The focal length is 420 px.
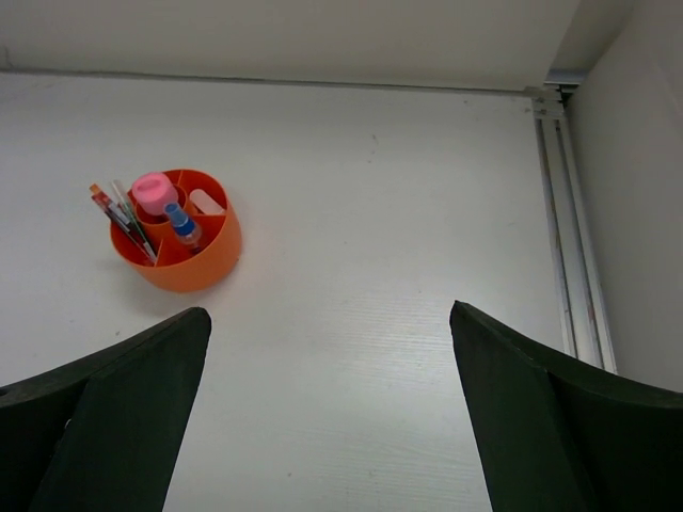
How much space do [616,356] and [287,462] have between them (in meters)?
0.424

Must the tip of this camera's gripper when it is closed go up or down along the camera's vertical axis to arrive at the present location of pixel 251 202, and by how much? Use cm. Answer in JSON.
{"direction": "up", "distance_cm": 10.5}

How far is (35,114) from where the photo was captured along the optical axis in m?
0.751

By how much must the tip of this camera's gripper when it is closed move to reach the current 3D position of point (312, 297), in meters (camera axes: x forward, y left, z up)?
(0.409, 0.036, -0.031)

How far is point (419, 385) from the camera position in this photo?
1.631ft

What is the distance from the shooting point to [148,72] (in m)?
0.809

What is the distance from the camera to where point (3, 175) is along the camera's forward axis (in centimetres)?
68.4

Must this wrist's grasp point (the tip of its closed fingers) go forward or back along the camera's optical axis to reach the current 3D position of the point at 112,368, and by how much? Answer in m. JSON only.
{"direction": "back", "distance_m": 0.060}

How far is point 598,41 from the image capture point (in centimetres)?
66.8

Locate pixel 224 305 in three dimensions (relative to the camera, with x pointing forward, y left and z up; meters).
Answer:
(0.557, 0.157, -0.062)

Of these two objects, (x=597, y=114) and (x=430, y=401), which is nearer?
(x=430, y=401)

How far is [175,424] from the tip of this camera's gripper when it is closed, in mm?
59

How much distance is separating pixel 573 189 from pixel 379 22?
40.1 centimetres

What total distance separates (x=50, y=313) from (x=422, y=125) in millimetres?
619

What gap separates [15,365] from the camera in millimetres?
529

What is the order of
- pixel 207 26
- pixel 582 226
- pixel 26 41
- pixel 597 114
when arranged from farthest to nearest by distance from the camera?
pixel 26 41 > pixel 207 26 > pixel 597 114 > pixel 582 226

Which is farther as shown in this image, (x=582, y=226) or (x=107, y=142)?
(x=107, y=142)

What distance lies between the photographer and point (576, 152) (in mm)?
690

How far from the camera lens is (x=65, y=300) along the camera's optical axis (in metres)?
0.570

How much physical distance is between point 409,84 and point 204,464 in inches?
26.59

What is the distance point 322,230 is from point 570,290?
34.4 cm

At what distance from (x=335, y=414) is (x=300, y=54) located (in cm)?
59.9

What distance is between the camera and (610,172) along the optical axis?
0.599m

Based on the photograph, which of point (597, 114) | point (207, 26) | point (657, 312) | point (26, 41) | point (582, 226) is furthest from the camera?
point (26, 41)

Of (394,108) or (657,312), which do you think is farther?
(394,108)

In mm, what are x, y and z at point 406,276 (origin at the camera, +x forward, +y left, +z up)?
(567, -84, -24)

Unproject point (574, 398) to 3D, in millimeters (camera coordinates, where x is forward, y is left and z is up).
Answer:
(70, -39, -23)
